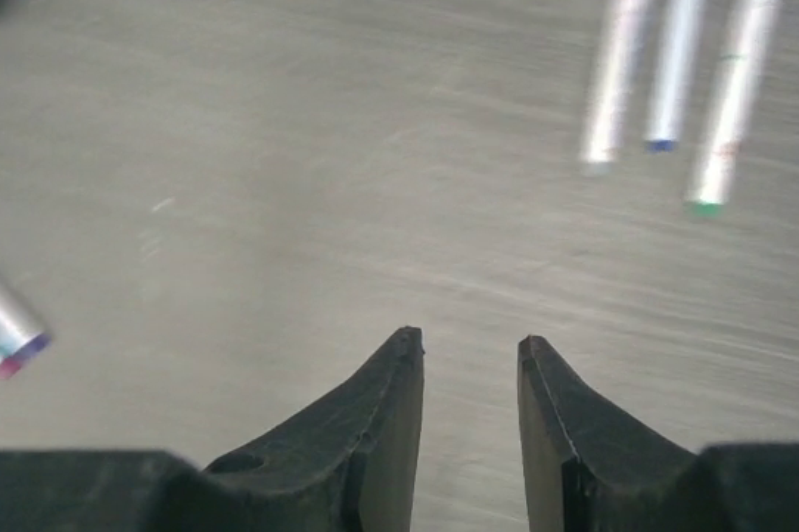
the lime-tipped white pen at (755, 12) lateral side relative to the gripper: right
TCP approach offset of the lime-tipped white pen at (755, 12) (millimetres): 171
